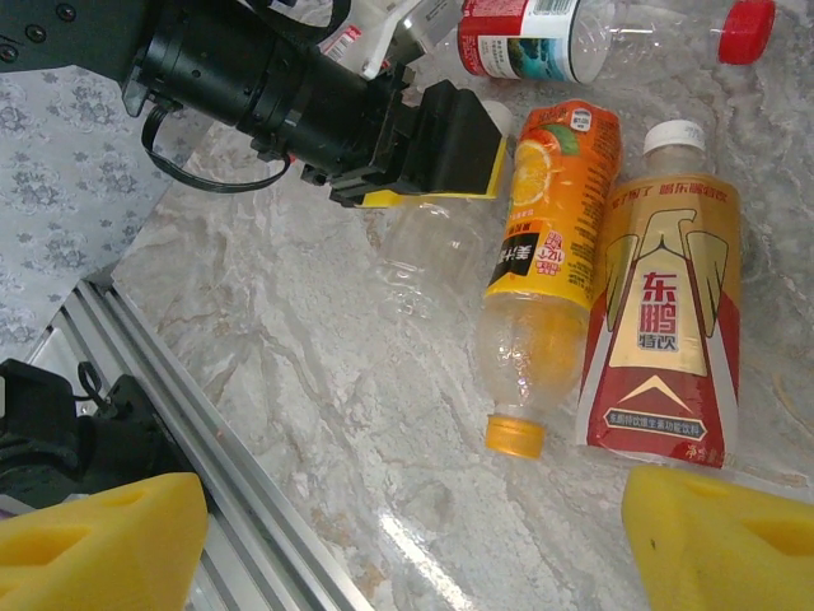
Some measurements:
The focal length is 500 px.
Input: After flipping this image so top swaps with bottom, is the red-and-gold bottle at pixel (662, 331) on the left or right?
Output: Right
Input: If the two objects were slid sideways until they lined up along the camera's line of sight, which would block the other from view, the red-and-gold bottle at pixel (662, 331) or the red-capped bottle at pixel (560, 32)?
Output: The red-and-gold bottle
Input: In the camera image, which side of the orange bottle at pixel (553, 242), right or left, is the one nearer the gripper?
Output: Left
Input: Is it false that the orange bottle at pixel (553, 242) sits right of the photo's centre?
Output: No
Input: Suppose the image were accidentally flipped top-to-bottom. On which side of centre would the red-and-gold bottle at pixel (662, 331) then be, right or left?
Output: Right
